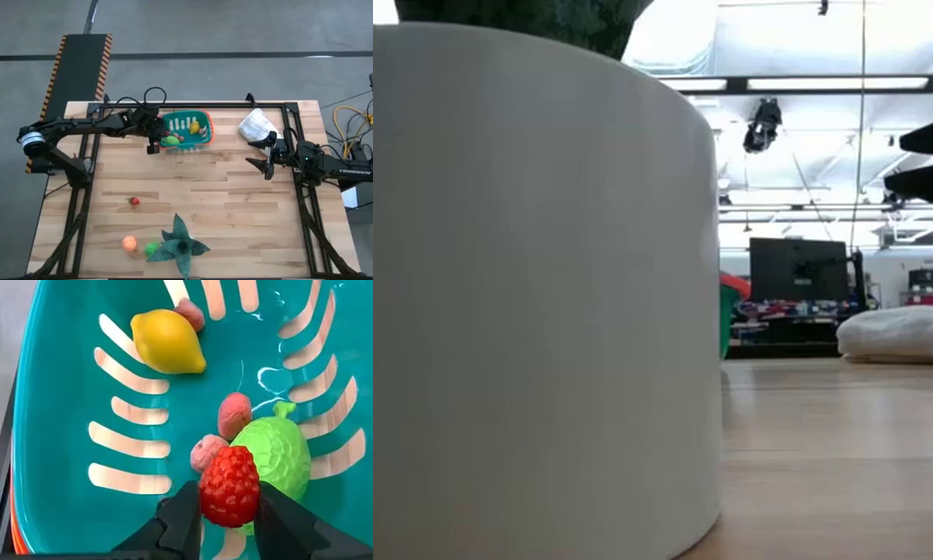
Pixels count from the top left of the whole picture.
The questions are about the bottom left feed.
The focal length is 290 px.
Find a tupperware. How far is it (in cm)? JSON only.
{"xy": [54, 422], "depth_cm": 14.0}
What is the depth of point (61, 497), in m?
0.131
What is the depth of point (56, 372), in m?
0.150
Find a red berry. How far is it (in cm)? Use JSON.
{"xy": [229, 486], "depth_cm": 9.3}
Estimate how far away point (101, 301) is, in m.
0.190
